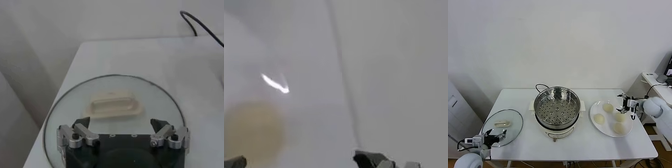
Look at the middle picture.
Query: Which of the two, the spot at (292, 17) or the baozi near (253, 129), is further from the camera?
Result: The spot at (292, 17).
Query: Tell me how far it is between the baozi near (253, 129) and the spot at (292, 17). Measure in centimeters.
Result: 21.8cm.
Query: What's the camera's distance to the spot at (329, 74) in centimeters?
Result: 51.1cm.
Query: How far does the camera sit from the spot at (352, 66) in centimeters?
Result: 52.4cm.
